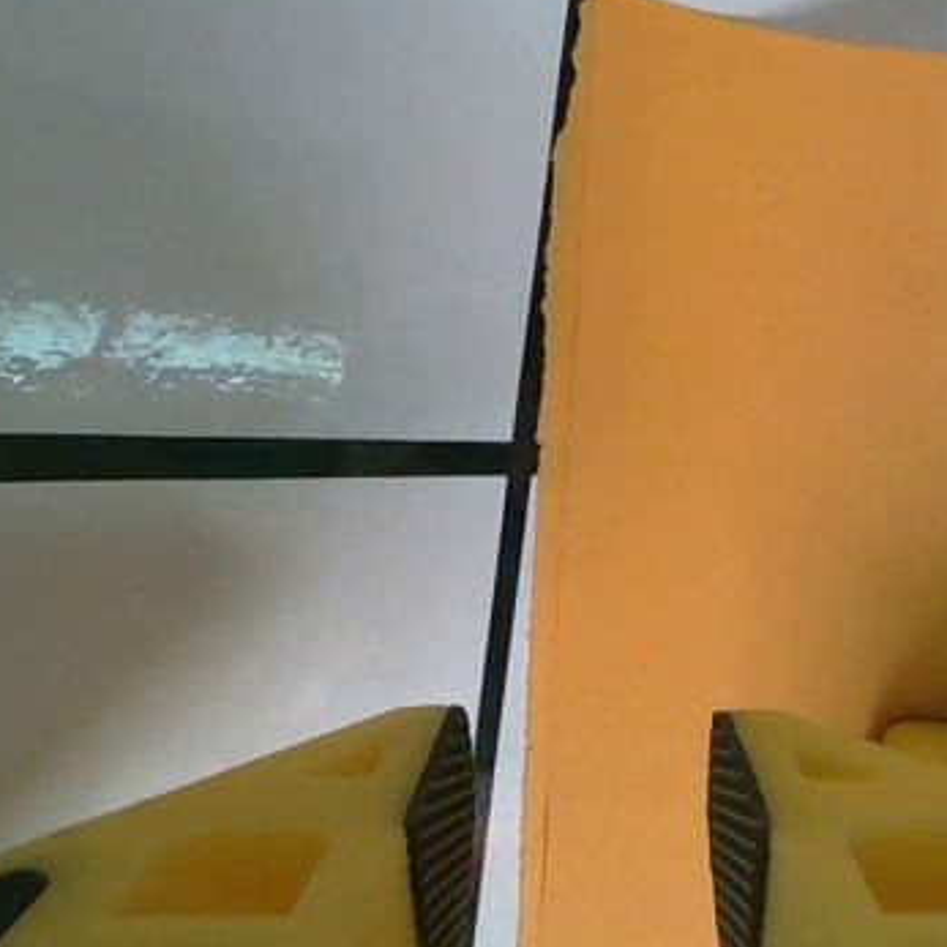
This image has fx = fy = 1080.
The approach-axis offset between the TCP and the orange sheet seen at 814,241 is 80 millimeters.
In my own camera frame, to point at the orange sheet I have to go up.
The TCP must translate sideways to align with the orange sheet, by 33 millimeters to the right.
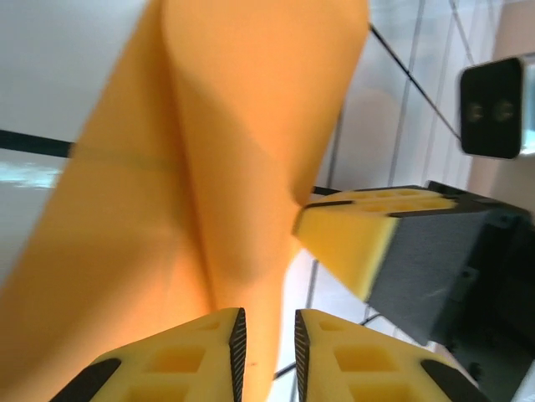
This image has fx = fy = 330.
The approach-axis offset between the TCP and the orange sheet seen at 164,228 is 23 millimeters.
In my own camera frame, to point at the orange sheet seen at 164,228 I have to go up.
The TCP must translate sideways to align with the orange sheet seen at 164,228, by 34 millimeters to the left.
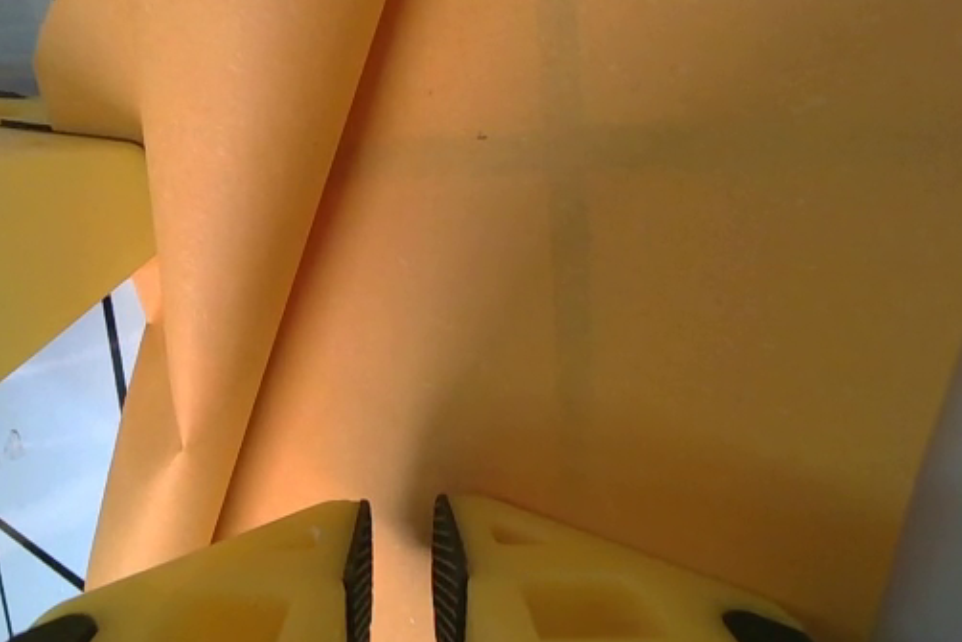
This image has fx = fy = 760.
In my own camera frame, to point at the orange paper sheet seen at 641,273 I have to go up.
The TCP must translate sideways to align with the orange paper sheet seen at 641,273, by 22 millimeters to the right.
